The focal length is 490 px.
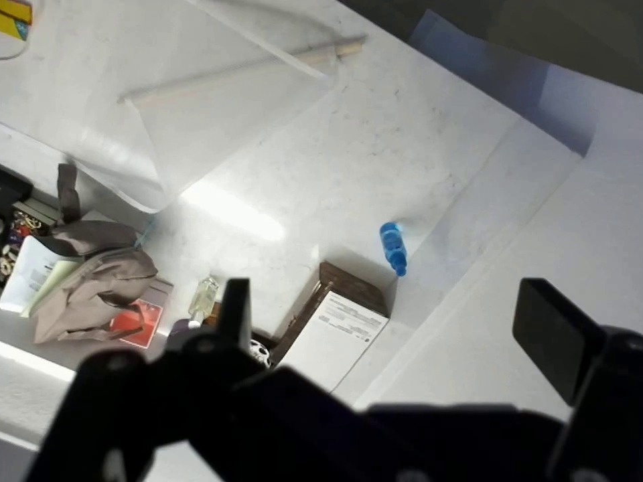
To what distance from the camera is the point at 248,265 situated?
2.721ft

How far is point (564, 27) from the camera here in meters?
1.609

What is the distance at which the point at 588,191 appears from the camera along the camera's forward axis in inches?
21.74

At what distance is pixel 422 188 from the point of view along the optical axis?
77.3 cm

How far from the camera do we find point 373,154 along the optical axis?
2.443ft

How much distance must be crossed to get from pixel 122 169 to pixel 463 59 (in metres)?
0.771

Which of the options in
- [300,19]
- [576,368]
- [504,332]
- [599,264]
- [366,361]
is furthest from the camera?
[366,361]

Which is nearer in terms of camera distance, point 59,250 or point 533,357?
point 533,357

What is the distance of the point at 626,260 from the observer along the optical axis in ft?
1.537

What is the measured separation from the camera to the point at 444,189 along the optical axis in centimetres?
77.5

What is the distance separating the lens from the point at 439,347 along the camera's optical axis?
66.5 cm

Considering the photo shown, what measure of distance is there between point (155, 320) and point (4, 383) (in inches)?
8.99

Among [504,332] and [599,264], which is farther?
[504,332]

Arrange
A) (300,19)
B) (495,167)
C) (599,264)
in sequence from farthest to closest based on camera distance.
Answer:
(495,167) → (300,19) → (599,264)

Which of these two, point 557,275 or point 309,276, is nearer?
point 557,275

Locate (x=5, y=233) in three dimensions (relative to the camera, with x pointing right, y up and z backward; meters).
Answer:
(-0.492, 0.012, -0.733)

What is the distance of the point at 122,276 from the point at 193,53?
32.5cm

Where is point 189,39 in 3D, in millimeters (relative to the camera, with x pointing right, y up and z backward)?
(-180, 273, -657)

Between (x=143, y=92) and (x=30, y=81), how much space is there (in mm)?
160

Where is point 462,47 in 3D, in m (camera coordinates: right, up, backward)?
(0.327, 0.454, -1.176)

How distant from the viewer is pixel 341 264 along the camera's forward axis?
83.5cm

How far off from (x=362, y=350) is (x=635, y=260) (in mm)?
453

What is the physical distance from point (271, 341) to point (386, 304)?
227 millimetres
